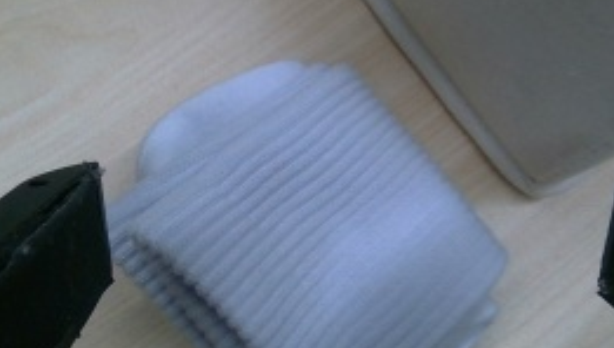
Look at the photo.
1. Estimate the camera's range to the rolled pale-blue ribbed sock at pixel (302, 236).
132 millimeters.
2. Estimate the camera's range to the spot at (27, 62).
169 millimeters.
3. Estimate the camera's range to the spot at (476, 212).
168 millimeters.
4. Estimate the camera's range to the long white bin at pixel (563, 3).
108 millimeters.
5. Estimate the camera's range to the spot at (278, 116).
139 millimeters.
